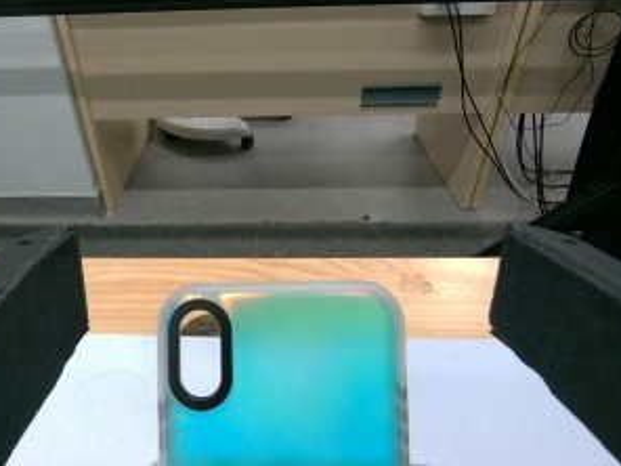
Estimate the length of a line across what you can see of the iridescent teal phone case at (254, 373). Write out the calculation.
Actual span ≈ 7.3 cm
Edge pixels: (160, 373), (403, 373)
Apparent span = 403 − 160 = 243 px
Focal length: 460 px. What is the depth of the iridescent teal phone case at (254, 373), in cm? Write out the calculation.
Distance from the camera = focal length × actual span / apparent span = 460 × 7.3 / 243 = 13.8 cm
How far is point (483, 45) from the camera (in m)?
1.162
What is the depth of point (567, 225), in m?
1.085
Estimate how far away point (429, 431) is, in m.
0.226
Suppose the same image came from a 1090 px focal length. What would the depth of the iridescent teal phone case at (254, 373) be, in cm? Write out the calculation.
Distance from the camera = focal length × actual span / apparent span = 1090 × 7.3 / 243 = 32.7 cm
